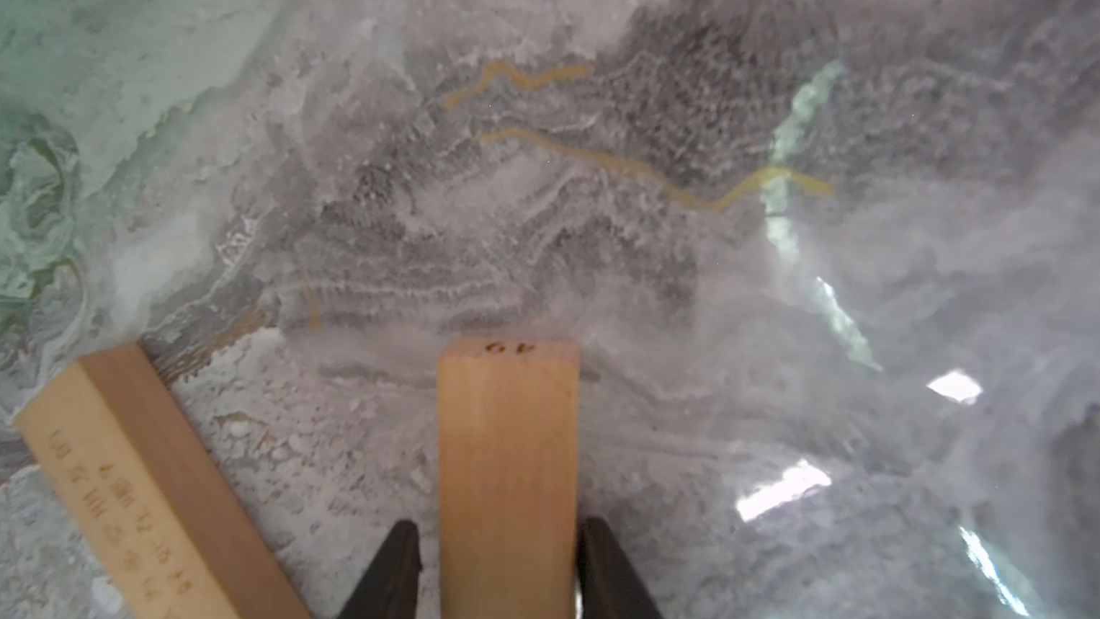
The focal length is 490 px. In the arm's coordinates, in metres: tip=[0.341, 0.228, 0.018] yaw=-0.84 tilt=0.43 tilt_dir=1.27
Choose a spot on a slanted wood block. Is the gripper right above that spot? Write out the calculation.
Slanted wood block: pixel (506, 449)
Where the gripper would land: (496, 550)
Gap right in the image: about 0.004 m
Gap up in the image: about 0.024 m
Image right, in the arm's axes = (cos(yaw), sin(yaw)) = (cos(-0.84), sin(-0.84)) = (0.667, -0.745)
Image up, in the arm's axes = (-sin(yaw), cos(yaw)) = (0.745, 0.667)
Move = gap right * image right + gap up * image up = 0.004 * (0.667, -0.745) + 0.024 * (0.745, 0.667) = (0.021, 0.013) m
New position = tip + move = (0.341, 0.228) + (0.021, 0.013) = (0.362, 0.241) m
Length of the move = sqrt(0.021^2 + 0.013^2) = 0.025 m
Lined up (within 0.02 m)? 0.025 >= 0.02, so no
